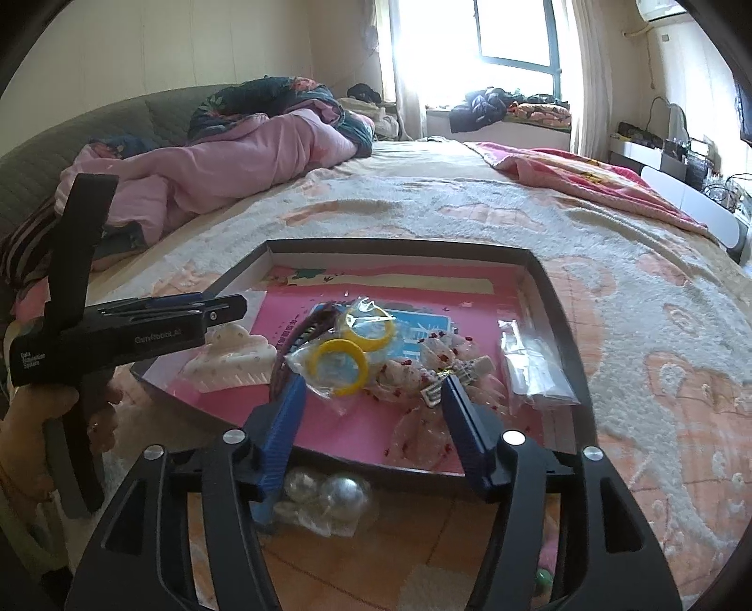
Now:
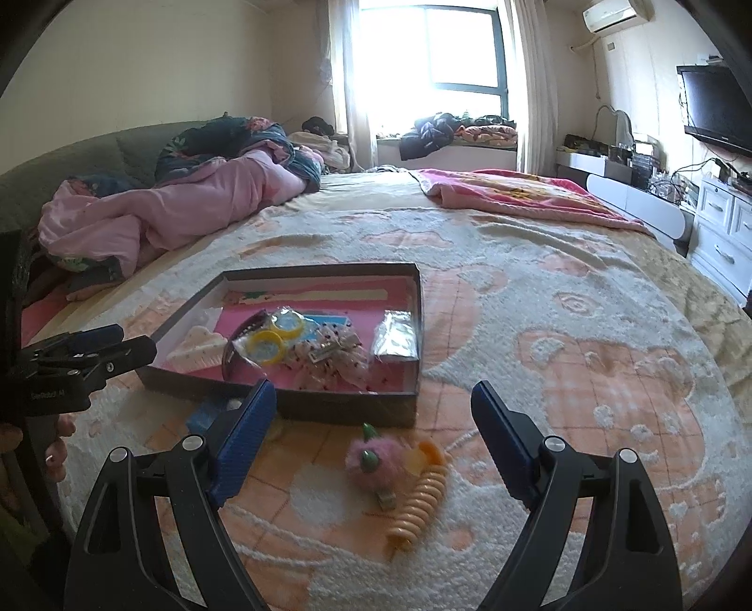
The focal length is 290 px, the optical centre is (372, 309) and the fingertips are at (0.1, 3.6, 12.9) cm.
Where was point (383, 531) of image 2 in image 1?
out of view
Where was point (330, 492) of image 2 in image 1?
[457, 607]
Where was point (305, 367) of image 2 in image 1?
[414, 412]
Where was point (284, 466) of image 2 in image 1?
[385, 571]
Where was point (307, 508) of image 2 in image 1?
out of view
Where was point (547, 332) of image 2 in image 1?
[669, 355]
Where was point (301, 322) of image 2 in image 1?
[391, 326]
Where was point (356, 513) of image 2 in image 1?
out of view
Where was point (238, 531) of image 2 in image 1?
out of view
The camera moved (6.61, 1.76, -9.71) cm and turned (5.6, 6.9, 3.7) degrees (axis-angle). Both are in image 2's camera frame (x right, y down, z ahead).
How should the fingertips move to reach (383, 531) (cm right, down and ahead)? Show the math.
Same point in image 1: out of view, so can't triangulate
Estimated depth ≈ 13.2 cm
Right of the camera ≈ 0.6 cm
Down from the camera ≈ 13.0 cm
Offset = (right, down, depth) − fingertips = (0.6, 13.0, 13.2) − (0.1, 3.6, 12.9) = (0.5, 9.4, 0.3) cm
Is that point where the fingertips would close? no
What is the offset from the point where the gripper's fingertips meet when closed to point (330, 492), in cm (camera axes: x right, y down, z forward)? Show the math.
Same point in image 1: (457, 607)
Lens distortion: too large to triangulate
Estimated depth ≈ 15.9 cm
Right of the camera ≈ -2.7 cm
Down from the camera ≈ 11.9 cm
Offset = (right, down, depth) − fingertips = (-2.7, 11.9, 15.9) − (0.1, 3.6, 12.9) = (-2.8, 8.3, 3.0) cm
Is that point where the fingertips would close? no
